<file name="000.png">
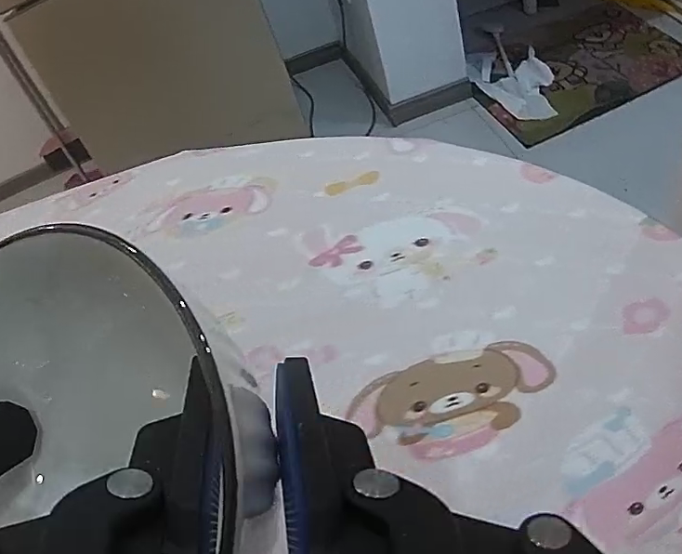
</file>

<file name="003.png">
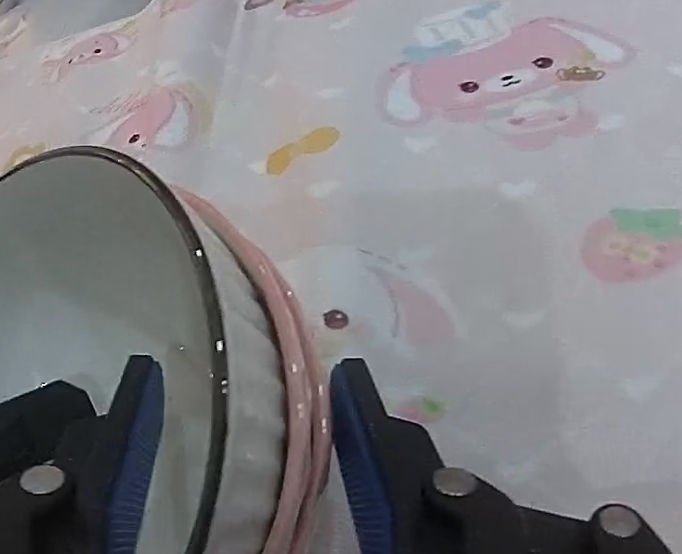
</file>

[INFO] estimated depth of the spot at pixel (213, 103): 0.23 metres
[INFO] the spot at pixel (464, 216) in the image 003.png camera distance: 0.17 metres
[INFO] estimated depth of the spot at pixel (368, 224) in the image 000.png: 0.33 metres
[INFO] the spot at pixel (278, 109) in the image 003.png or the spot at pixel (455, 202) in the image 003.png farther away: the spot at pixel (278, 109) in the image 003.png
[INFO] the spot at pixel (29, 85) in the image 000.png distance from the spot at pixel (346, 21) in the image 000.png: 0.90 metres
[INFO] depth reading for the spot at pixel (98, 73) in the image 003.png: 0.28 metres
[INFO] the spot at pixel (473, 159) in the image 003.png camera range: 0.18 metres
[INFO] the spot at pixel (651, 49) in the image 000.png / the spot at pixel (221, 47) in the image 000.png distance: 1.32 metres
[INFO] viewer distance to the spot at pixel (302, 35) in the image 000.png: 1.71 metres
